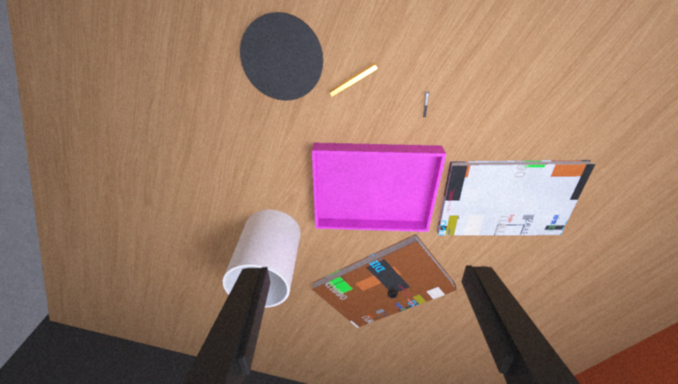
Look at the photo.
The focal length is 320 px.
(1) Tell me: the nut near (392,294) or the mug near (269,249), which is nearer the camera?
A) the nut B) the mug
Solution: B)
(2) So how far away from us is the point at (296,84) in this picture?
A) 90 millimeters B) 185 millimeters C) 379 millimeters
Solution: C)
(3) Ranking the coaster near (281,56) and the book near (511,197) by distance from the camera, which comes out farther?
A) the book B) the coaster
Solution: A)
(4) I'd like to know the distance between the bolt near (425,103) and the coaster near (281,56).
A) 121 millimeters B) 177 millimeters
Solution: B)
(5) Tell me if the bolt near (425,103) is beyond 200 millimeters from the camera.
A) Yes B) No
Solution: A)
(6) The tray near (376,186) closer than the point at (628,258)?
A) Yes B) No
Solution: A)
(7) Please report the distance between the lens and the point at (137,330).
A) 360 millimeters B) 710 millimeters
Solution: B)
(8) Guess how far the point at (664,208) is from the lens.
A) 470 millimeters B) 167 millimeters C) 280 millimeters
Solution: A)
